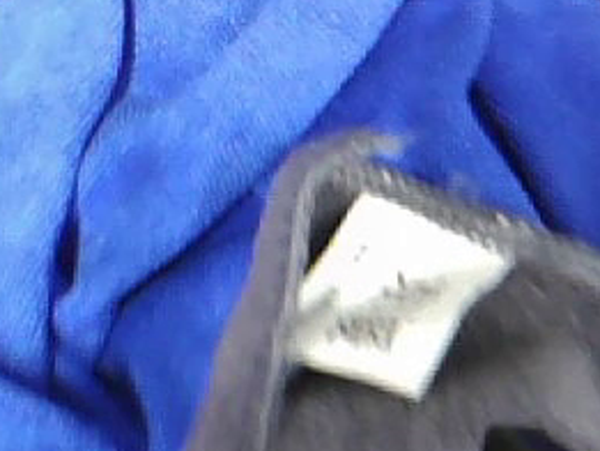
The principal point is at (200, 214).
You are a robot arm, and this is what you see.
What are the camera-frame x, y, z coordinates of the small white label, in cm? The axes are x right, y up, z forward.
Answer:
(2.8, -1.3, 17.0)
